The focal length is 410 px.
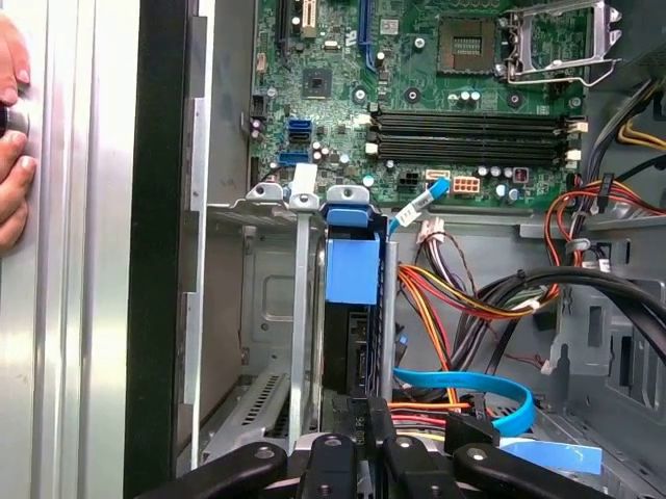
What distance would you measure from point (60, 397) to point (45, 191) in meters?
0.171

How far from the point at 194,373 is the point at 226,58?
0.634ft

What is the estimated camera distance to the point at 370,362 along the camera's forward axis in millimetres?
175

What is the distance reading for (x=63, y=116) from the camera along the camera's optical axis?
0.335 m

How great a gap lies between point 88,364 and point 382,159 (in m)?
0.290

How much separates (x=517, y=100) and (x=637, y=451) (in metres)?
0.239

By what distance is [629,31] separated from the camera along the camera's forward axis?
0.264 m

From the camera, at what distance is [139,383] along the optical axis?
0.156 metres

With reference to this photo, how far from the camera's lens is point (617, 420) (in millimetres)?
249

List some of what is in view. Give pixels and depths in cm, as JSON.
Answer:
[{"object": "motherboard", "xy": [437, 99], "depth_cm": 30.3}]

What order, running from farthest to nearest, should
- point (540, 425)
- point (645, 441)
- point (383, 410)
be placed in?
point (540, 425), point (645, 441), point (383, 410)

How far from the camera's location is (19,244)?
1.106 feet

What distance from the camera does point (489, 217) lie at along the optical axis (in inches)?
12.32

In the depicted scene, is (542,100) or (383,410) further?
(542,100)

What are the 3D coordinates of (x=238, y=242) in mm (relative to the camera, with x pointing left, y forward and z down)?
(70, 306, -9)

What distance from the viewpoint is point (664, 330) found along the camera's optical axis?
0.198 metres

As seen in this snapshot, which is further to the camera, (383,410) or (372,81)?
(372,81)

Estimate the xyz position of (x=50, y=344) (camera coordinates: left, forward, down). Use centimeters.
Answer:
(23.5, 33.8, 7.5)
